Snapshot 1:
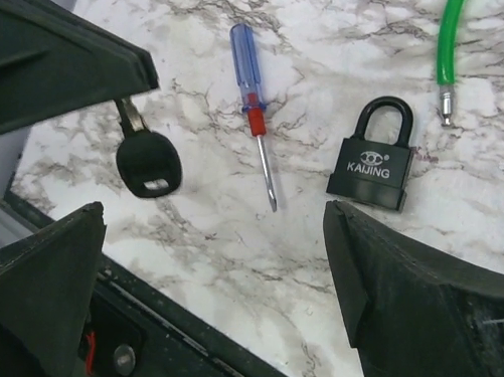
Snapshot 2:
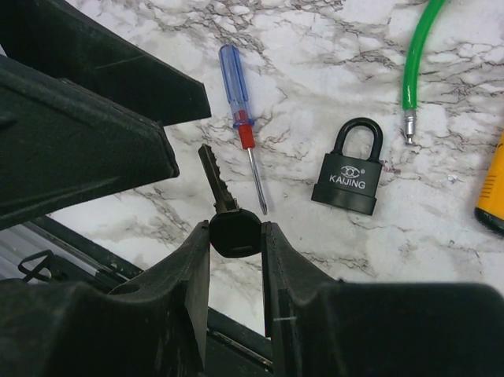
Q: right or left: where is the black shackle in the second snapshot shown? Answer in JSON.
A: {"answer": "right"}
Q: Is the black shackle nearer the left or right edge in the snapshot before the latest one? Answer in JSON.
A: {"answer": "right"}
